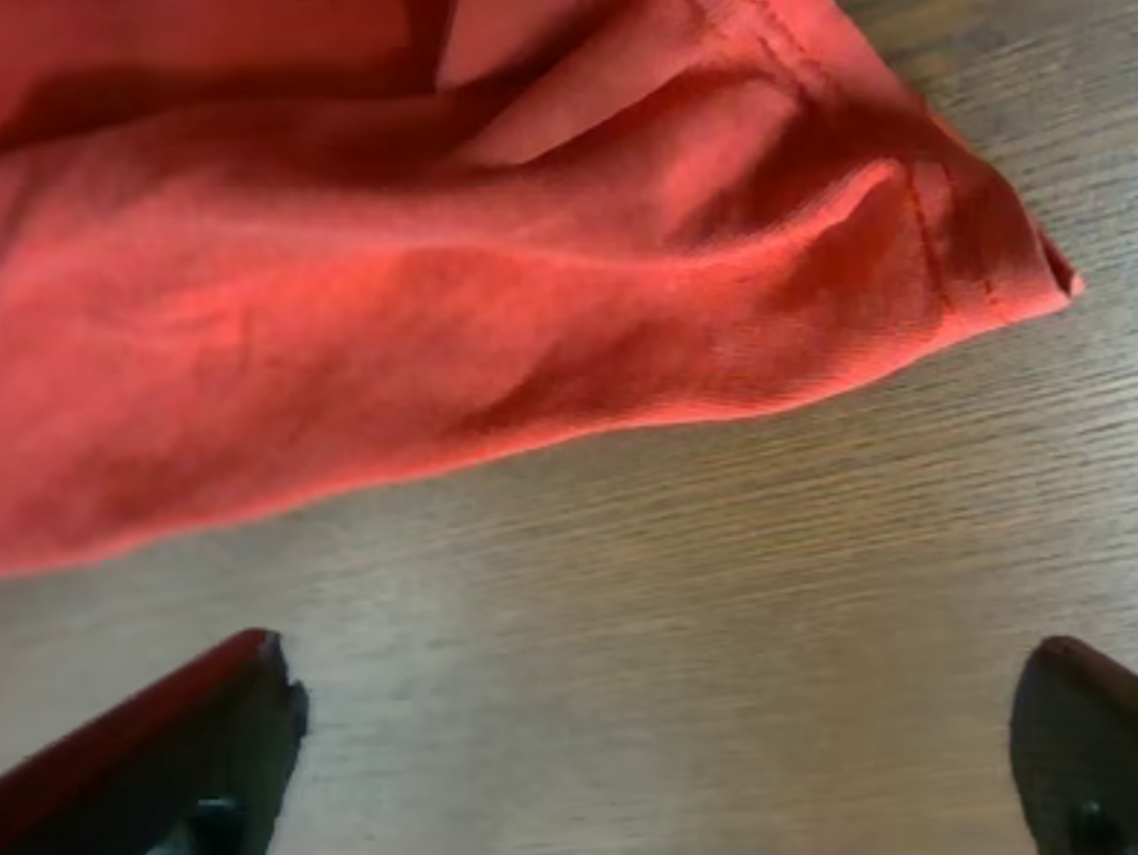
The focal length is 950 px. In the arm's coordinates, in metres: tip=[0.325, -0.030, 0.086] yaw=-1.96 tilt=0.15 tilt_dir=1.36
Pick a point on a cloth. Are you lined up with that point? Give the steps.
Cloth: pixel (328, 150)
Going straight down, the gripper lands at: (724, 335)
Offset right in the picture ≈ -0.065 m
Offset up in the picture ≈ 0.033 m
Picture right, in the arm's axes = (cos(yaw), sin(yaw)) = (cos(-1.96), sin(-1.96)) = (-0.379, -0.925)
Picture up, in the arm's axes = (-sin(yaw), cos(yaw)) = (0.925, -0.379)
Move = offset right × picture right + offset up × picture up = -0.065 × (-0.379, -0.925) + 0.033 × (0.925, -0.379) = (0.055, 0.048) m
Goal = tip + move = (0.325, -0.030) + (0.055, 0.048) = (0.380, 0.018) m
Distance to move = √(0.055² + 0.048²) = 0.073 m
Lined up (within 0.02 m)? 0.073 ≥ 0.02, so no
